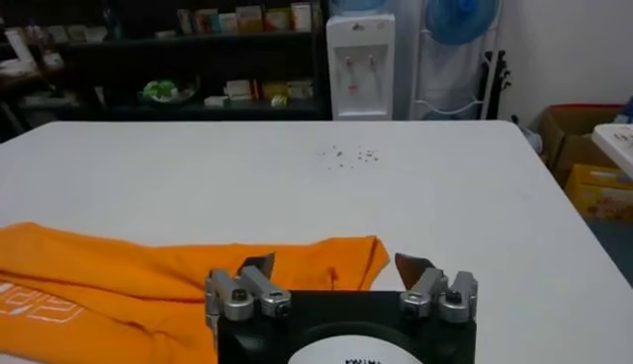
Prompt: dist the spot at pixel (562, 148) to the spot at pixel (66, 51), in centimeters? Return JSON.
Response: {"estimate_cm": 267.5}

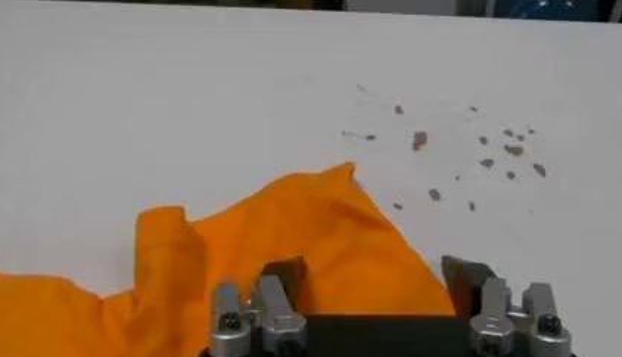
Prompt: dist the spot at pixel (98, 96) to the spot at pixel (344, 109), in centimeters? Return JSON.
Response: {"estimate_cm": 17.4}

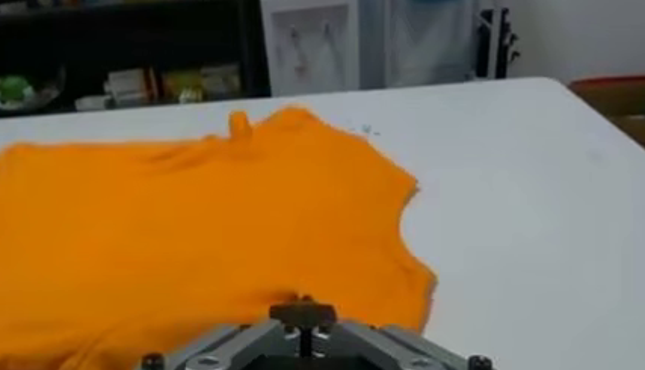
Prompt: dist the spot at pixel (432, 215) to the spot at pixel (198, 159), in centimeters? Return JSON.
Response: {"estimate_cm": 28.5}

